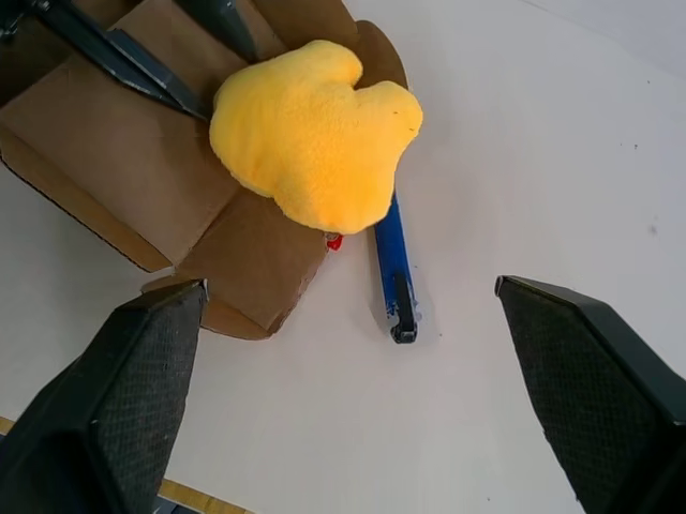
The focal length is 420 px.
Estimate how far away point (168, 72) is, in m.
0.17
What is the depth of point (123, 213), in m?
0.17
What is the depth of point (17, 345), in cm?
17.9
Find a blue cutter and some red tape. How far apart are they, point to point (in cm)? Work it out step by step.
Blue cutter: pixel (393, 262), depth ≈ 21.7 cm
Red tape: pixel (334, 242), depth ≈ 21.9 cm
Difference in the image plane ≈ 3.2 cm
Depth difference = 21.9 − 21.7 = 0.2 cm
Distance = √(difference in the image plane² + depth difference²) = √(3.2² + 0.2²) = 3.2 cm
